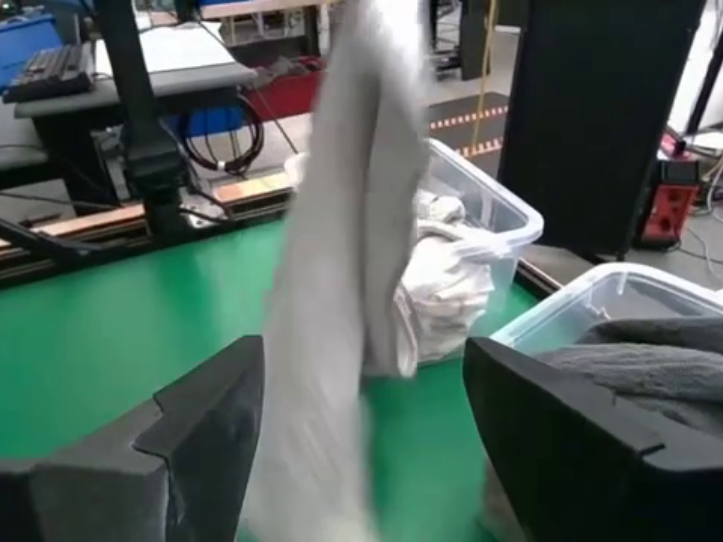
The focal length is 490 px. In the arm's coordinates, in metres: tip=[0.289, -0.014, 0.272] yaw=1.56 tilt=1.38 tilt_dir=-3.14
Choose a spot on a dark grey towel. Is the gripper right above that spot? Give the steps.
Dark grey towel: pixel (704, 369)
Spot straight below the gripper: below the picture
Gap right in the picture ≈ 0.172 m
Gap up in the picture ≈ 0.099 m
Picture right, in the arm's axes = (cos(yaw), sin(yaw)) = (cos(1.56), sin(1.56)) = (0.011, 1.000)
Picture up, in the arm's axes = (-sin(yaw), cos(yaw)) = (-1.000, 0.011)
Move = gap right × picture right + gap up × picture up = 0.172 × (0.011, 1.000) + 0.099 × (-1.000, 0.011) = (-0.097, 0.173) m
Target = tip + move = (0.289, -0.014) + (-0.097, 0.173) = (0.192, 0.159) m
Length of the move = √((-0.097)² + 0.173²) = 0.198 m
Lined up (within 0.02 m)? 0.198 ≥ 0.02, so no
